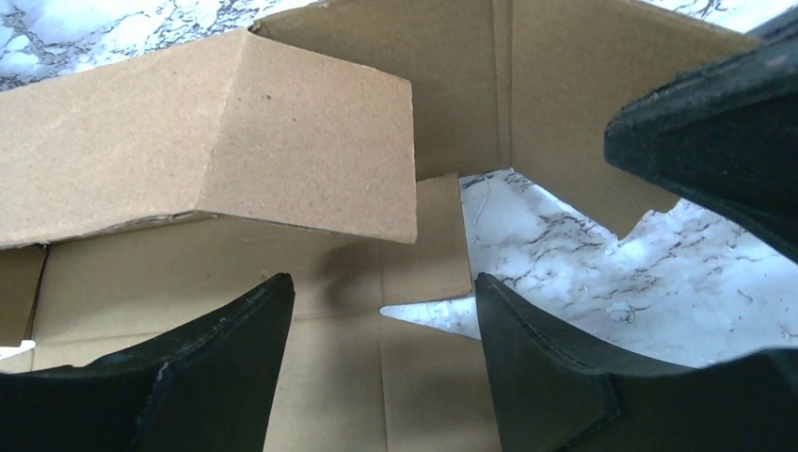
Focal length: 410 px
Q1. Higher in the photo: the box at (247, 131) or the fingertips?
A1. the box at (247, 131)

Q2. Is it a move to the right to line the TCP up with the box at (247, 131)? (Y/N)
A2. N

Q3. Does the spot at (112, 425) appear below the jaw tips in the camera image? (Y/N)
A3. Y

